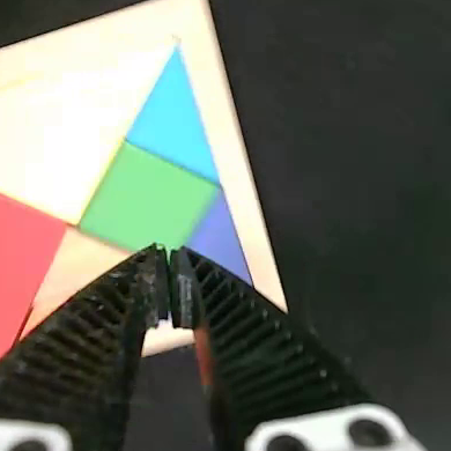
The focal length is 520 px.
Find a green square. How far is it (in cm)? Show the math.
Position in the image: (149, 200)
Edges: (101, 184), (192, 229)
Apparent span = √((192 - 101)² + (229 - 184)²) = 102 px
Real span ≈ 3.8 cm
Depth = focal length · real span / apparent span = 520 · 3.8 / 102 = 19.4 cm
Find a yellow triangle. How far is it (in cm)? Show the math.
Position in the image: (37, 141)
Edges: (18, 85), (52, 214)
Apparent span = √((52 - 18)² + (214 - 85)²) = 133 px
Real span ≈ 4.6 cm
Depth = focal length · real span / apparent span = 520 · 4.6 / 133 = 18.0 cm
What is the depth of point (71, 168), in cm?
17.8
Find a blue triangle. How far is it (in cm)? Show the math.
Position in the image: (168, 125)
Edges: (128, 137), (198, 115)
Apparent span = √((198 - 128)² + (137 - 115)²) = 73 px
Real span ≈ 2.5 cm
Depth = focal length · real span / apparent span = 520 · 2.5 / 73 = 17.8 cm
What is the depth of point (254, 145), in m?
0.189
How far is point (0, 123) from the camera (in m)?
0.168
